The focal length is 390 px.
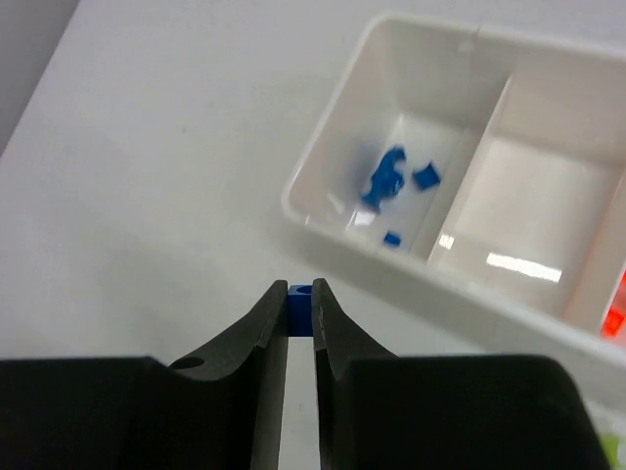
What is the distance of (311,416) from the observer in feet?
0.932

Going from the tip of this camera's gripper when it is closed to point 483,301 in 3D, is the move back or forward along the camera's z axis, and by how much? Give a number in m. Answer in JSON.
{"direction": "forward", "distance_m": 0.031}

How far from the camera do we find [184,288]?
343 mm

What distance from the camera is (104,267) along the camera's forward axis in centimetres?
37.7

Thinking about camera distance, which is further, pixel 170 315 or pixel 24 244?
pixel 24 244

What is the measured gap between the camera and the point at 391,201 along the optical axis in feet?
0.984

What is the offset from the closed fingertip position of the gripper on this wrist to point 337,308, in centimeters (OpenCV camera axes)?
(1.2, 0.1, -4.0)

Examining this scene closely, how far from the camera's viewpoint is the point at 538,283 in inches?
10.01

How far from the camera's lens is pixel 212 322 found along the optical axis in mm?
327

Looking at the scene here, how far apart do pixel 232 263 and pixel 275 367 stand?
244 mm

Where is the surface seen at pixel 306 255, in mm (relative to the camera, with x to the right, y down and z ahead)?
(-7, 14, 315)

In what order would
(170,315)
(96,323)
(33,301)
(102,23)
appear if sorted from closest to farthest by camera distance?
(170,315)
(96,323)
(33,301)
(102,23)

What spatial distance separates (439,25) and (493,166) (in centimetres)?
10.8

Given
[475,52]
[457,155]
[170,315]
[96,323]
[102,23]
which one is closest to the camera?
[475,52]

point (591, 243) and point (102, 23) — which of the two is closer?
point (591, 243)

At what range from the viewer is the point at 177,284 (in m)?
0.346

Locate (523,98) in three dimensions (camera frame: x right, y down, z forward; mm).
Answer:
(131, -87, 240)

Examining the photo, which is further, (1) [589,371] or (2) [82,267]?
(2) [82,267]

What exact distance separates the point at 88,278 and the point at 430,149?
0.342 metres

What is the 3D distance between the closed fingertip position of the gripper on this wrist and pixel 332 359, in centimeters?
7.7

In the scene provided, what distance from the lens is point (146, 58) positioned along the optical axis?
1.406 ft

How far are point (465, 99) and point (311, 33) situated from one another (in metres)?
0.176

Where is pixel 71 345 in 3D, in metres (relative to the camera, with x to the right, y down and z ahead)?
(-0.233, 0.103, 0.367)

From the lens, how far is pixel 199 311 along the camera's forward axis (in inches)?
13.11

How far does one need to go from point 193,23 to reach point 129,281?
28.3cm

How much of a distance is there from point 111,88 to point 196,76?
115 millimetres

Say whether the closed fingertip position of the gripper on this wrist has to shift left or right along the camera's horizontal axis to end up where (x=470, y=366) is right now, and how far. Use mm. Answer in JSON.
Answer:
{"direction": "right", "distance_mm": 19}
